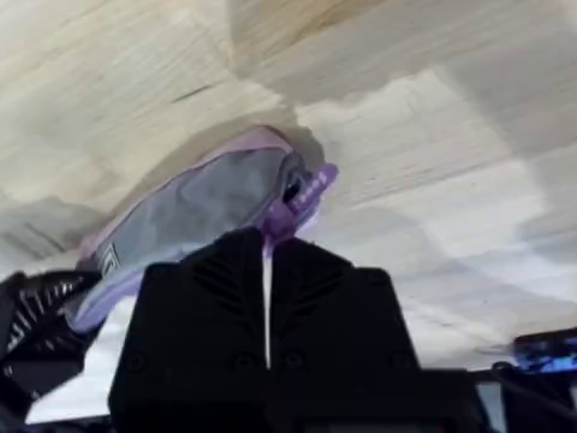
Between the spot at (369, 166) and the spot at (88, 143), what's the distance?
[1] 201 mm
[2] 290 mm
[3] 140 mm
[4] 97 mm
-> 1
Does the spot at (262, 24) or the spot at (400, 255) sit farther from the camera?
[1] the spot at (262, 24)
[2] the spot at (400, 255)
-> 2
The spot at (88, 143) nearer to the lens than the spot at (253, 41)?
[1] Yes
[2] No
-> 2
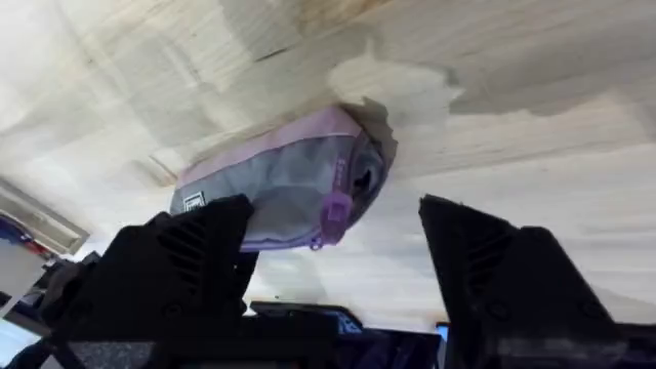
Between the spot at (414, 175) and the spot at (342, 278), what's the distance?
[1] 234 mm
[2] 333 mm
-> 1
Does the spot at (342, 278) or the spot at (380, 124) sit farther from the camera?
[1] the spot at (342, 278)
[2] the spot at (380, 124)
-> 1
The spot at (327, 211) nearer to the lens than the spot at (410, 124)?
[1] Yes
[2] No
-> 1
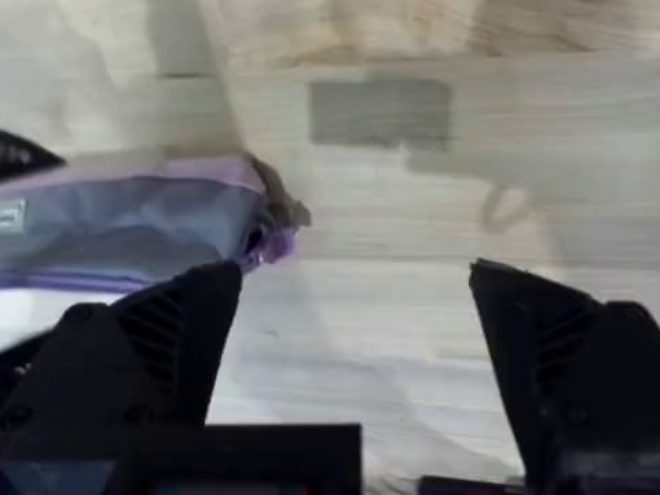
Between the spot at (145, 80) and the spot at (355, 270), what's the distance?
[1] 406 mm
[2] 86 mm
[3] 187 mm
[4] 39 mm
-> 3
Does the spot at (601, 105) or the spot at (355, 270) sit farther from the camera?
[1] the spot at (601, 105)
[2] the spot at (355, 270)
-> 2
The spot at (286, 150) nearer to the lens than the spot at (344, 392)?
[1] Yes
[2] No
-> 1
